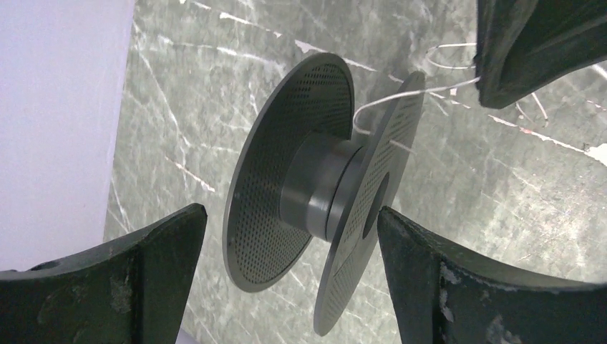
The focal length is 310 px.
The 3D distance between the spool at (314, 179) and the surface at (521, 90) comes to 12.7 centimeters.
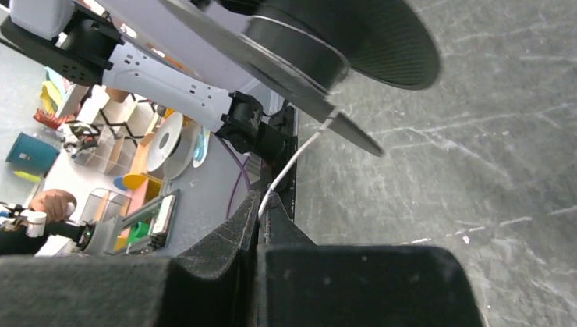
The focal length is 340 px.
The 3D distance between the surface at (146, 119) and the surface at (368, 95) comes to 280.7 centimeters.
